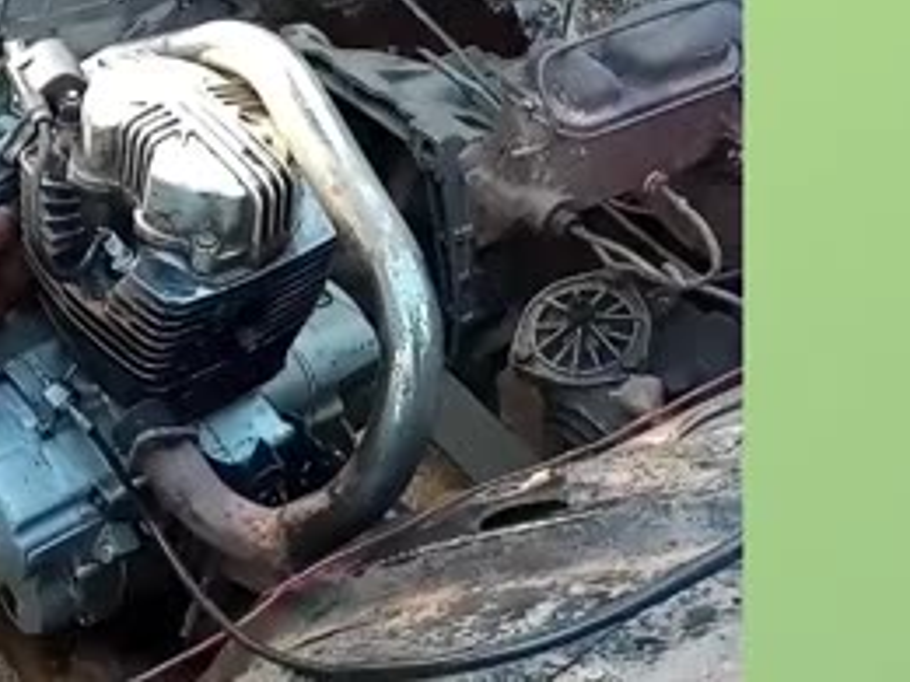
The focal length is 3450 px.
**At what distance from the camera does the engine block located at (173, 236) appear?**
216 centimeters.

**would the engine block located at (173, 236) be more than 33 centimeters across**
No.

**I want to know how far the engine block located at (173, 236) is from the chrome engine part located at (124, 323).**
9 centimeters.

